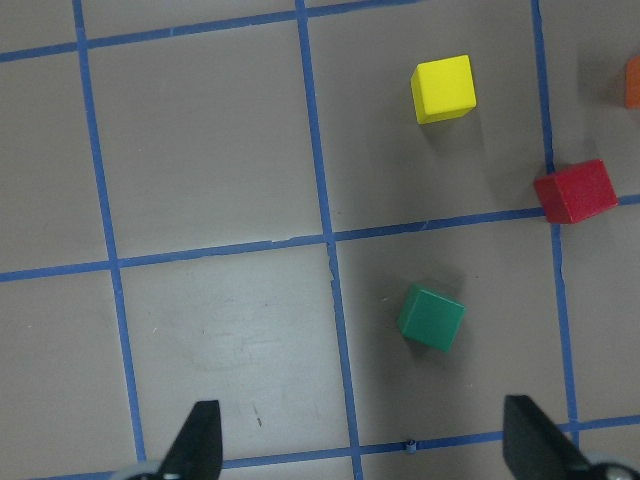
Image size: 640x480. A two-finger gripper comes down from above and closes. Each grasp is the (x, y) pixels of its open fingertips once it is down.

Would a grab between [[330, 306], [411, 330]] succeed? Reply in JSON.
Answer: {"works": false, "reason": "finger_hits_object"}

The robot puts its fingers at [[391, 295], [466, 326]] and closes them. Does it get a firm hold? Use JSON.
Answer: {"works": true}

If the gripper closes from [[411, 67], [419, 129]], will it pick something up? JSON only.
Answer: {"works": true}

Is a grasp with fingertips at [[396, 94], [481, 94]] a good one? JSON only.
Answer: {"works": true}

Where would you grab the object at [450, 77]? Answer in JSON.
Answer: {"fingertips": [[435, 56], [443, 131]]}

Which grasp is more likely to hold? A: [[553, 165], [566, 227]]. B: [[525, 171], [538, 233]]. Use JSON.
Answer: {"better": "A", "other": "slips"}

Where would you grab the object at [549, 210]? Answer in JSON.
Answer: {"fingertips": [[563, 152], [586, 228]]}

